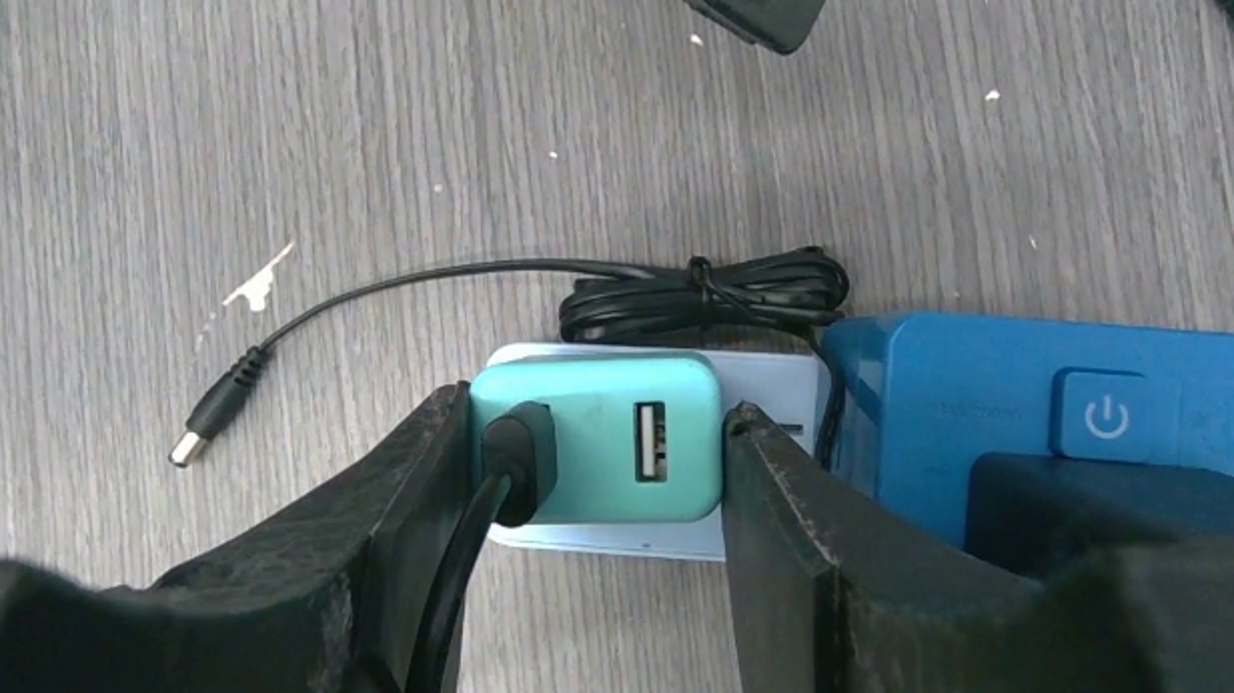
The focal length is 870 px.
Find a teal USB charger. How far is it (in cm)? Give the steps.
Pixel: (634, 403)
Edge pixels: (595, 357), (600, 521)
Span in the image = √((600 − 595)² + (521 − 357)²) = 164 px
True span ≈ 2.5 cm
Distance = focal length × true span ÷ span in the image = 870 × 2.5 ÷ 164 = 13.3 cm
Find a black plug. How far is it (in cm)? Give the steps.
Pixel: (227, 395)
Edge pixels: (169, 460), (269, 353)
Span in the image = √((269 − 169)² + (460 − 353)²) = 146 px
True span ≈ 3.7 cm
Distance = focal length × true span ÷ span in the image = 870 × 3.7 ÷ 146 = 22.0 cm
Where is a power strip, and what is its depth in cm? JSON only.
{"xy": [782, 383], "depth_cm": 18.1}
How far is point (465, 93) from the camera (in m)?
0.219
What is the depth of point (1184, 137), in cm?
20.4
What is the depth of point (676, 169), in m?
0.213
